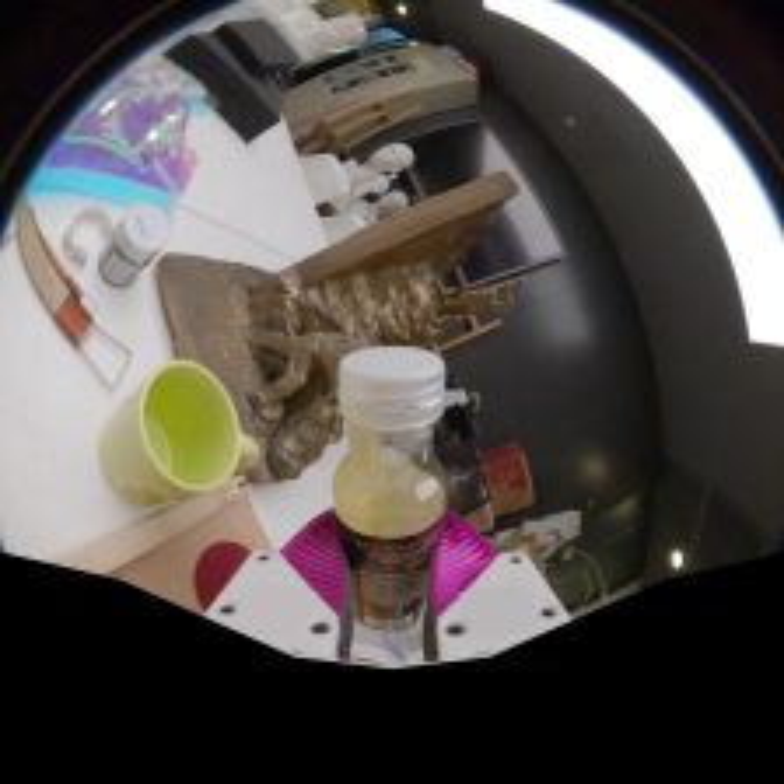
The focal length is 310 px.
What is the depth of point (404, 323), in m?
0.419
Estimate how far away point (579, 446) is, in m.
2.170
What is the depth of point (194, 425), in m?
0.185
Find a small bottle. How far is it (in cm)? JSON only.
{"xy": [390, 488], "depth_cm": 10.0}
